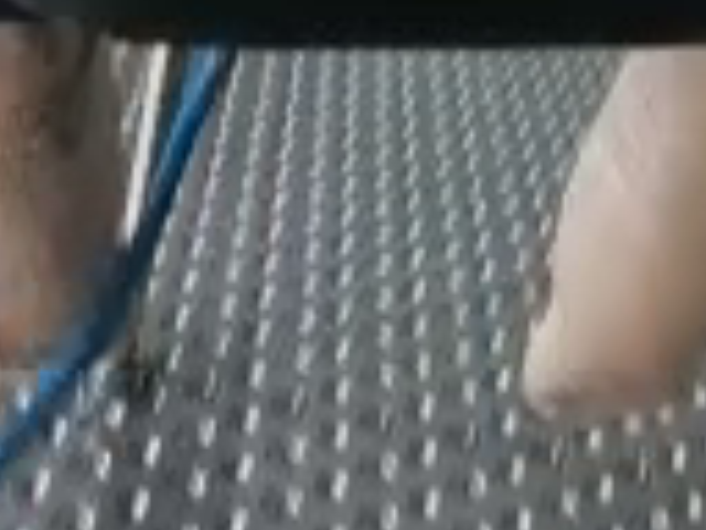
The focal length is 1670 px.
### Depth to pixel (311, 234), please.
approximately 0.464 metres

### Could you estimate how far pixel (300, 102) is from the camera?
approximately 0.556 metres

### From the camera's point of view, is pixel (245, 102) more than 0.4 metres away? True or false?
true

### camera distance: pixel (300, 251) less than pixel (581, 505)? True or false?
false

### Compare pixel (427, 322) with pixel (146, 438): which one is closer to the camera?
pixel (146, 438)

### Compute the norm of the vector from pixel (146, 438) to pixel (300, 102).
approximately 0.223 metres

